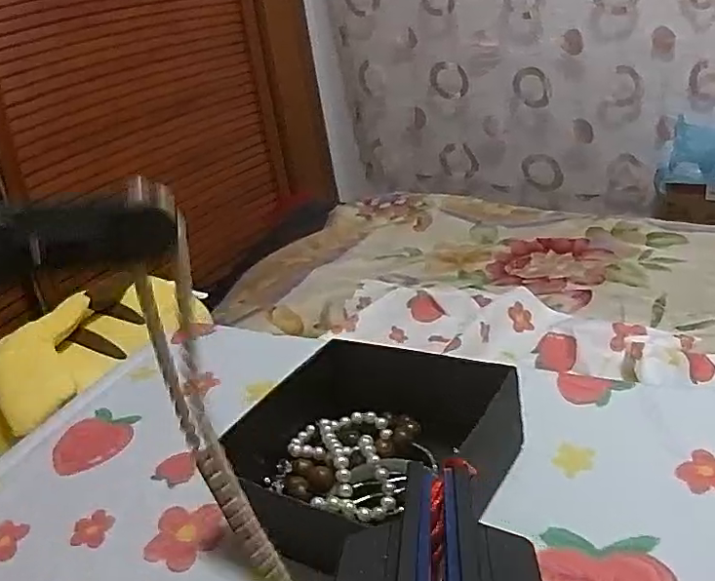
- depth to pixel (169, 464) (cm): 40
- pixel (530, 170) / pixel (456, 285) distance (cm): 113
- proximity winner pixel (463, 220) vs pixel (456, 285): pixel (456, 285)
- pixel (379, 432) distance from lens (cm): 36
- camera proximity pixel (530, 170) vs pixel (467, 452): pixel (467, 452)
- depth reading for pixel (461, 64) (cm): 210
